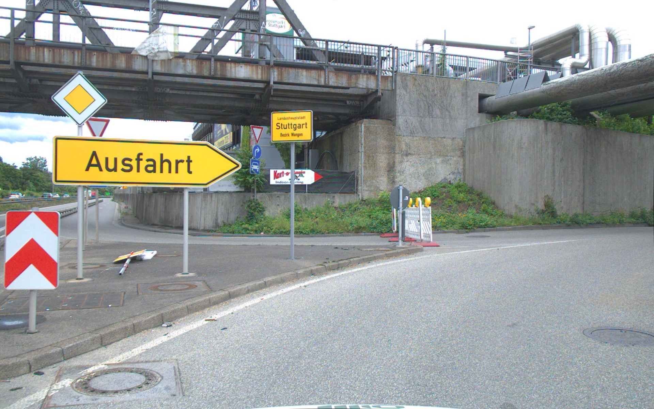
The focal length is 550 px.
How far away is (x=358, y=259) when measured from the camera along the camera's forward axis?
38.6 ft

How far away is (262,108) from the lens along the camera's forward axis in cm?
2602

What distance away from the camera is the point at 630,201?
82.3 feet

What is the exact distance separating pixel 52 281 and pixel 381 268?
6868 mm

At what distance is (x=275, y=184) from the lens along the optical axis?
24.1 metres

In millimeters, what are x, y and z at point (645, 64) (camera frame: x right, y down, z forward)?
(10543, -4367, 18495)

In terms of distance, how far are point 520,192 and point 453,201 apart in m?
2.81

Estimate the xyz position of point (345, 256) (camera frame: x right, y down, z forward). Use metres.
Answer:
(0.29, 1.16, 12.14)

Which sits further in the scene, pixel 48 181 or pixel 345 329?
pixel 48 181

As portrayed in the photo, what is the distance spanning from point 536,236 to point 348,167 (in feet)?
35.9

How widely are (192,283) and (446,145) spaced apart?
19440 mm

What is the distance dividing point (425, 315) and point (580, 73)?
17.5m

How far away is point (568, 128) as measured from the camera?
936 inches

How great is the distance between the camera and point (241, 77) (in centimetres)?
2361

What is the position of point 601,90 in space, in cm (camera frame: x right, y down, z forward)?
(1047, -412, 2142)

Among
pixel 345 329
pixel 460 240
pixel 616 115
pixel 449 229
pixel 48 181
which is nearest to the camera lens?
pixel 345 329

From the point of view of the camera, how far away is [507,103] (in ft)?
83.7

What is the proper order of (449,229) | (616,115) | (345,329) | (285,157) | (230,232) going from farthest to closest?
(285,157), (616,115), (230,232), (449,229), (345,329)

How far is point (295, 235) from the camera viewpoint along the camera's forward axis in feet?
70.0

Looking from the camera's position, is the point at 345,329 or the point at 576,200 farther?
the point at 576,200

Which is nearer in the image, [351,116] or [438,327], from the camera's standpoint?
[438,327]

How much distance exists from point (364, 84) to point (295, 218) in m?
6.84

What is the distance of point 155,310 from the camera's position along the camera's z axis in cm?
680
